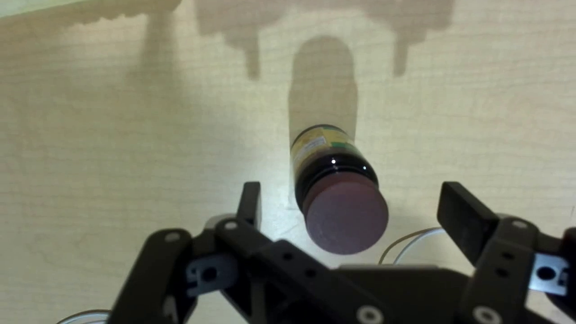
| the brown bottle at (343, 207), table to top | 0.093m |
